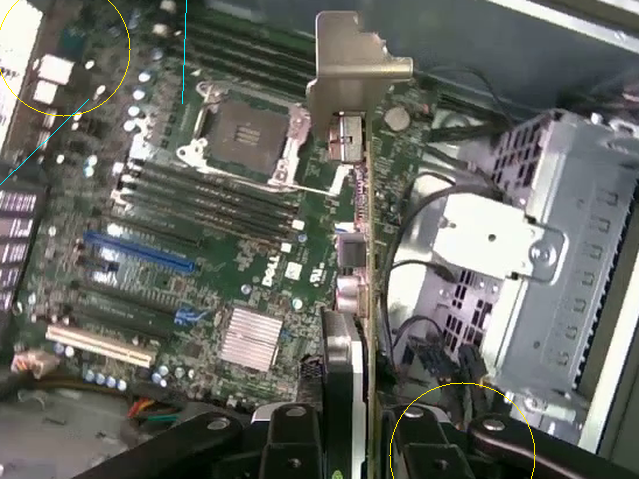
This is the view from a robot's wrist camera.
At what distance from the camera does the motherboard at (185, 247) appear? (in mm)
379 mm.
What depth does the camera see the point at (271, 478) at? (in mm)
77 mm.
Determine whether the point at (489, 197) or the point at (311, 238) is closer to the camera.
The point at (489, 197).
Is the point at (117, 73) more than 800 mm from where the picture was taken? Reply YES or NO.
NO.
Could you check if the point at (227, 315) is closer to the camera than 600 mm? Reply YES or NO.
YES.
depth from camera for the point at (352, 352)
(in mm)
135 mm.
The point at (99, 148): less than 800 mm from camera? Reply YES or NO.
YES.
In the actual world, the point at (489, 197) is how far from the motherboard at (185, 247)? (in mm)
240 mm.
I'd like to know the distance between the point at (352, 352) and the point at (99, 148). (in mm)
326 mm.
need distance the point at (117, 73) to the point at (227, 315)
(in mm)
219 mm.
